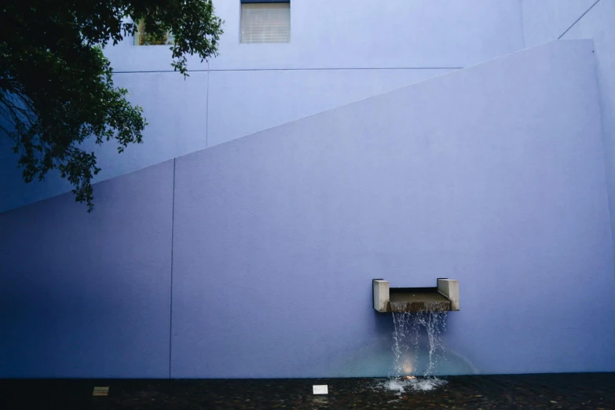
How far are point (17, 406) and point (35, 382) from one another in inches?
33.4

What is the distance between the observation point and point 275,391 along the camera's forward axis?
4.48 m

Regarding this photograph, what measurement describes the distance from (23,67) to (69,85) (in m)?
0.44

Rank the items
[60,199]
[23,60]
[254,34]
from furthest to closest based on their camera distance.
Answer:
[254,34], [60,199], [23,60]

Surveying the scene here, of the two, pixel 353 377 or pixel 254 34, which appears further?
pixel 254 34

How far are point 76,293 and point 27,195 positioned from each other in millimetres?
3057

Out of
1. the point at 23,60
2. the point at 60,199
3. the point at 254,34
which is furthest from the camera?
the point at 254,34

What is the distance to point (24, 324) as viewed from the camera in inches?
199

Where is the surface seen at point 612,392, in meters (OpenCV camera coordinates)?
(2.97, 1.82, 4.29)

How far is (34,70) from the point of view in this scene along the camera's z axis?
15.1ft

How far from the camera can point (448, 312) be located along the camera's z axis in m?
4.99

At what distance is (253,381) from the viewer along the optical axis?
4.85 meters

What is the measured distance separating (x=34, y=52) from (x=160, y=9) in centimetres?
133

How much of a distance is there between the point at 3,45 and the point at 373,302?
473 cm

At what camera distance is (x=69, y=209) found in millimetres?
5180

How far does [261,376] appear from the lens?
4.93 metres

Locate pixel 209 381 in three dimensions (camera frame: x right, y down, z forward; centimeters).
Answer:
(-108, 194, 486)

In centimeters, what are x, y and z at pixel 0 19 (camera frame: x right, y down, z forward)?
(-273, -165, 392)

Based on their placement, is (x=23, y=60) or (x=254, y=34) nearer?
(x=23, y=60)

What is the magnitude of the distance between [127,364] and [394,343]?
301 centimetres

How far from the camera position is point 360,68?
736 cm

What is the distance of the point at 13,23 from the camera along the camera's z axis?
4117 millimetres

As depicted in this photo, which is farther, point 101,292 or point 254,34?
point 254,34
